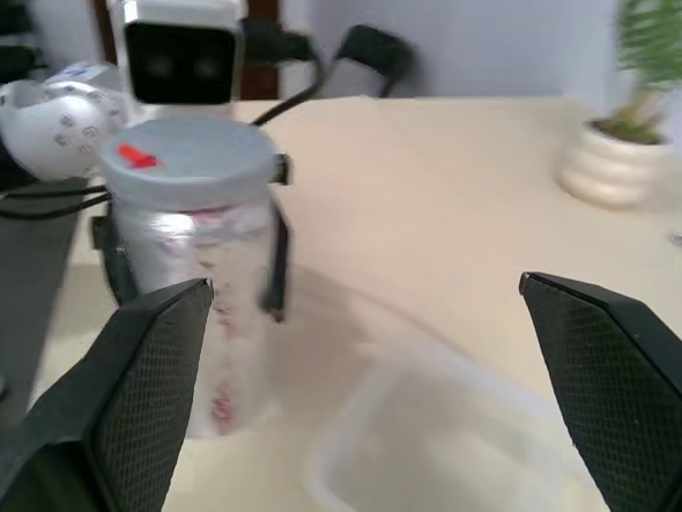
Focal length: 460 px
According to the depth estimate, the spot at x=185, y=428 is 8.5 centimetres from the camera.
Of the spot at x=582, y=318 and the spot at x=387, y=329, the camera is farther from the spot at x=387, y=329.
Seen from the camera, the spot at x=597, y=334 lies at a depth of 7.6 centimetres.
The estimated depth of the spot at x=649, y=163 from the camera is 50.0 centimetres.
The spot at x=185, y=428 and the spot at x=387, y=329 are 25.9 centimetres apart.
